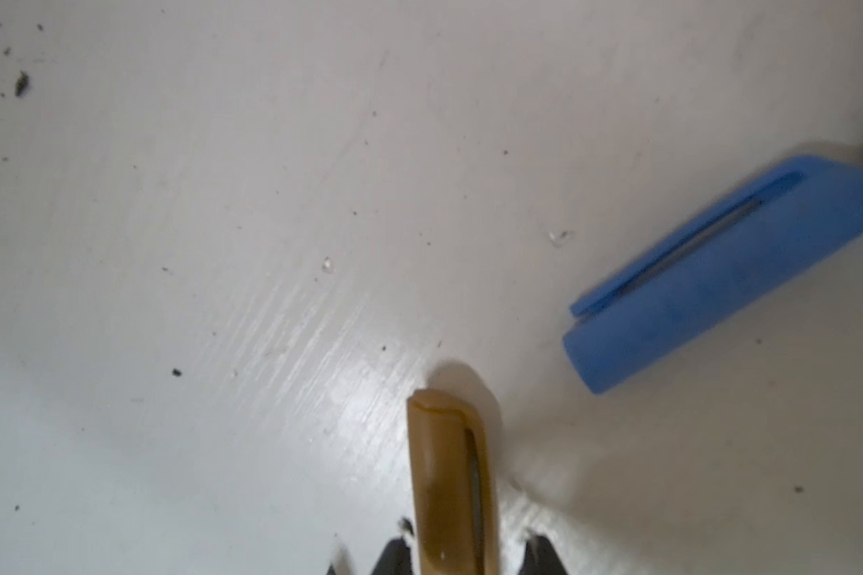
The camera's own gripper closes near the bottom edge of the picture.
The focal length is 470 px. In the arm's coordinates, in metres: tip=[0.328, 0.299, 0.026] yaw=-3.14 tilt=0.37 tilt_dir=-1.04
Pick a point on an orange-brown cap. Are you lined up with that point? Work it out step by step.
Orange-brown cap: at (450, 528)
Going straight down, the gripper lands at: (468, 537)
Gap right in the picture ≈ -0.004 m
Gap up in the picture ≈ 0.002 m
Picture right, in the arm's axes = (cos(yaw), sin(yaw)) = (cos(-3.14), sin(-3.14)) = (-1.000, -0.002)
Picture up, in the arm's axes = (-sin(yaw), cos(yaw)) = (0.002, -1.000)
Move = gap right * picture right + gap up * picture up = -0.004 * (-1.000, -0.002) + 0.002 * (0.002, -1.000) = (0.004, -0.002) m
New position = tip + move = (0.328, 0.299) + (0.004, -0.002) = (0.332, 0.297) m
Distance to move = sqrt(0.004^2 + (-0.002)^2) = 0.004 m
Lined up (within 0.02 m)? 0.004 < 0.02, so yes
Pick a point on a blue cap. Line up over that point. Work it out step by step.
Blue cap: at (725, 273)
Going straight down, the gripper lands at: (468, 537)
Gap right in the picture ≈ 0.047 m
Gap up in the picture ≈ 0.056 m
Picture right, in the arm's axes = (cos(yaw), sin(yaw)) = (cos(-3.14), sin(-3.14)) = (-1.000, -0.002)
Picture up, in the arm's axes = (-sin(yaw), cos(yaw)) = (0.002, -1.000)
Move = gap right * picture right + gap up * picture up = 0.047 * (-1.000, -0.002) + 0.056 * (0.002, -1.000) = (-0.047, -0.056) m
New position = tip + move = (0.328, 0.299) + (-0.047, -0.056) = (0.281, 0.243) m
Distance to move = sqrt((-0.047)^2 + (-0.056)^2) = 0.073 m
Already lined up (within 0.02 m)? 0.073 >= 0.02, so no
